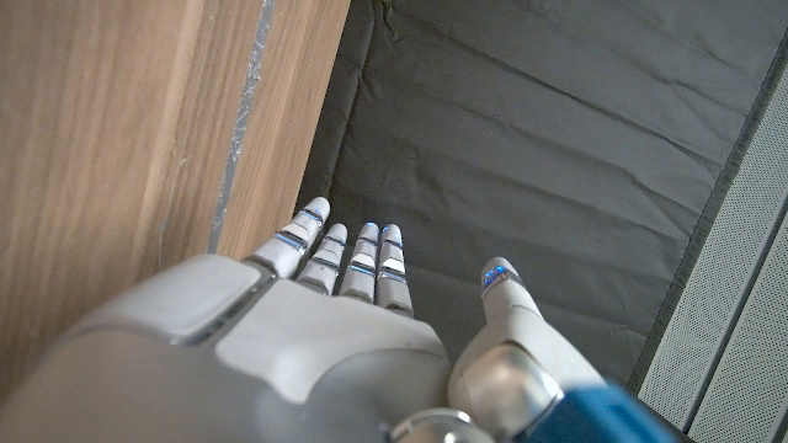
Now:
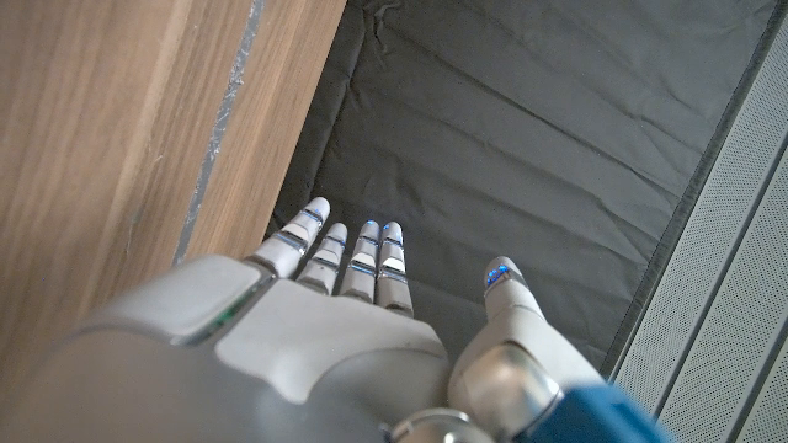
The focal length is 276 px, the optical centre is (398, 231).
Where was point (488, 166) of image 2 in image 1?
[510, 149]
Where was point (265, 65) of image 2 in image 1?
[280, 59]
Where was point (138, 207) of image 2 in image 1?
[166, 213]
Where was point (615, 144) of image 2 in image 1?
[647, 114]
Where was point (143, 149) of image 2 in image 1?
[167, 152]
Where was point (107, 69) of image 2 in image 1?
[127, 66]
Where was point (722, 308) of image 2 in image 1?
[769, 282]
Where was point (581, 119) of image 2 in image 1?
[609, 90]
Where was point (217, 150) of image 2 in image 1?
[239, 151]
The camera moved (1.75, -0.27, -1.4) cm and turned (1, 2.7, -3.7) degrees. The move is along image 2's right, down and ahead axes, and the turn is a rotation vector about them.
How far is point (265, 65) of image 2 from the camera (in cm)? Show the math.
Same point in image 1: (280, 59)
Lens distortion: small, but non-square pixels can throw off triangulation
Depth ~ 28.7 cm
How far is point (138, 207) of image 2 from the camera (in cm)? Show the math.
Same point in image 1: (166, 213)
Lens distortion: small
Without the rotation = (166, 213) rotated by (-1, -2.7, 3.7) degrees = (145, 201)
Disparity in x = 145 - 138 = 7 px, too small to triangulate
Depth ~ 19.0 cm
